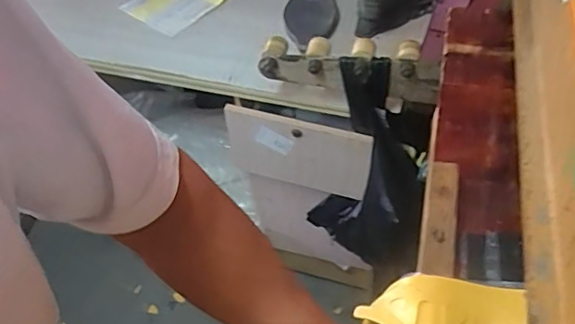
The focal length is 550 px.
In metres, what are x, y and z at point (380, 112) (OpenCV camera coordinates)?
(0.153, -0.082, 0.900)

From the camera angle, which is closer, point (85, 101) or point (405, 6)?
point (85, 101)

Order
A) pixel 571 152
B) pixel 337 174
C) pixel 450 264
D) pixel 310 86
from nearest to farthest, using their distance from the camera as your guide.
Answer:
pixel 571 152 → pixel 450 264 → pixel 310 86 → pixel 337 174

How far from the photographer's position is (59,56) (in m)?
0.306

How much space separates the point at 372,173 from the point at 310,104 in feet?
0.588

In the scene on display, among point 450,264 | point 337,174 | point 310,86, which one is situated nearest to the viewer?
point 450,264

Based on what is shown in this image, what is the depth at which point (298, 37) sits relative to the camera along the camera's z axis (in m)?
1.090

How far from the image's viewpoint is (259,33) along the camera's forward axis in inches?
45.20

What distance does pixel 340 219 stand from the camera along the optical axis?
1177mm

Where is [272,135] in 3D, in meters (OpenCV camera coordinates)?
(-0.029, -0.052, 1.077)

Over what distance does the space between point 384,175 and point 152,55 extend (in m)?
0.548

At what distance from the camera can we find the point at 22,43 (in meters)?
0.286

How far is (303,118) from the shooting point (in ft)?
3.432

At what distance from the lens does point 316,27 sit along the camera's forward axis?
107.9 centimetres

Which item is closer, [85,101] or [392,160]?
[85,101]

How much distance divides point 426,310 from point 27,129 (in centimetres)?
39.1

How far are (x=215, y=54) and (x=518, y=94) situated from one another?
0.643 metres

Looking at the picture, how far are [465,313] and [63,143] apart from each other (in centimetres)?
39.3

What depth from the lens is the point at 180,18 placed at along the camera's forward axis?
1257 mm

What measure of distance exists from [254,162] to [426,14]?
471 millimetres

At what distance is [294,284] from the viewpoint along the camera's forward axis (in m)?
0.442

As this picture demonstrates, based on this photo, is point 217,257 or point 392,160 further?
point 392,160

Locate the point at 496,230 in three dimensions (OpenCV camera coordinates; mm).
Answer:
(231, 76, 603)
